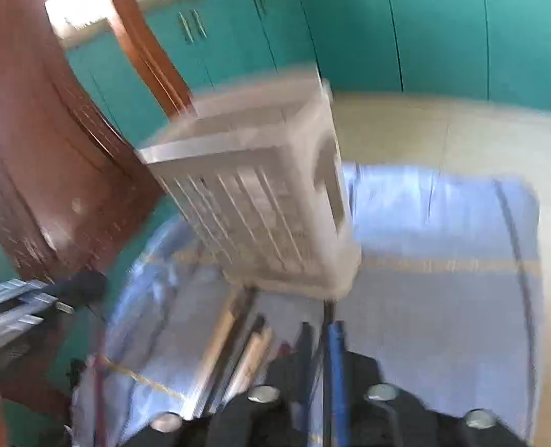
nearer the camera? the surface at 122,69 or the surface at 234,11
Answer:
The surface at 122,69.
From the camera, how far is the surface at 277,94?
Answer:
8.8 inches.
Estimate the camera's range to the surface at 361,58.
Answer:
53.8 inches.
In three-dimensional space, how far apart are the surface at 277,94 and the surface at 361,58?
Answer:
55.5 inches.
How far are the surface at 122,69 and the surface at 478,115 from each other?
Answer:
54.8 inches.
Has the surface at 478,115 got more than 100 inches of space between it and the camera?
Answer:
No.
